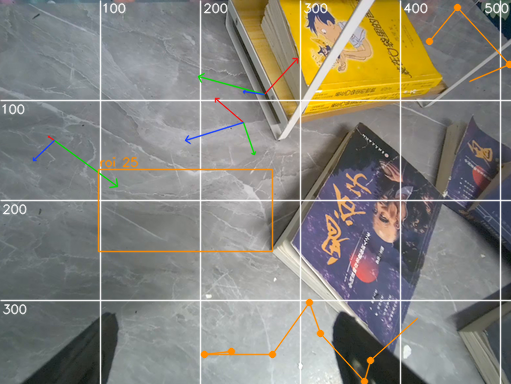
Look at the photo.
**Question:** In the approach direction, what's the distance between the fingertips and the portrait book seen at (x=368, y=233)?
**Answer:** Roughly 14.0 centimetres.

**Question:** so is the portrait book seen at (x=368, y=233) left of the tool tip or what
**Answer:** No.

